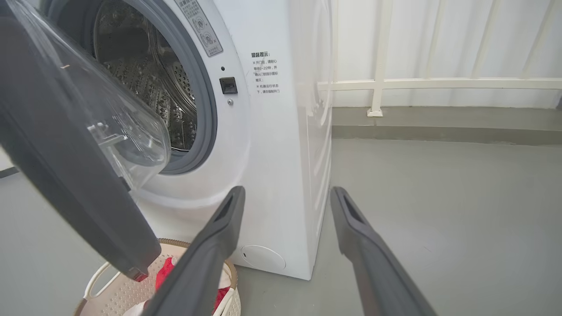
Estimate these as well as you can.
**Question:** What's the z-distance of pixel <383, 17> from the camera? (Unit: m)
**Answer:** ~0.942 m

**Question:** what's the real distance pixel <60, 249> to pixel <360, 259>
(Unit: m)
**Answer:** ~1.083 m

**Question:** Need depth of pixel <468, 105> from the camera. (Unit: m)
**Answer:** ~1.154 m

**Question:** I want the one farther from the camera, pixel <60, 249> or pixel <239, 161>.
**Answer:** pixel <60, 249>

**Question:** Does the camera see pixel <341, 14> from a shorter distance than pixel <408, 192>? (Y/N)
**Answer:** N

